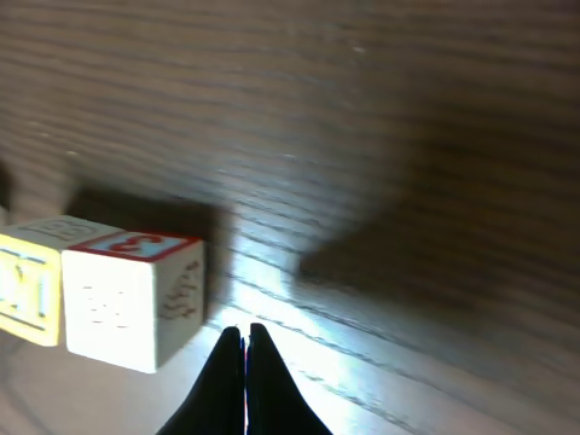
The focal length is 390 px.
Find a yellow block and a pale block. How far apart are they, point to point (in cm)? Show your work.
Yellow block: pixel (22, 265), depth: about 11.3 cm
Pale block: pixel (133, 277), depth: about 10.1 cm
Offset in the image plane: about 3.6 cm
Depth offset = 11.3 - 10.1 = 1.2 cm
Total distance = sqrt(offset in the image plane^2 + depth offset^2) = sqrt(3.6^2 + 1.2^2) = 3.8 cm
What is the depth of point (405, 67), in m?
0.097
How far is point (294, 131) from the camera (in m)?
0.110
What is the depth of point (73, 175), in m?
0.140
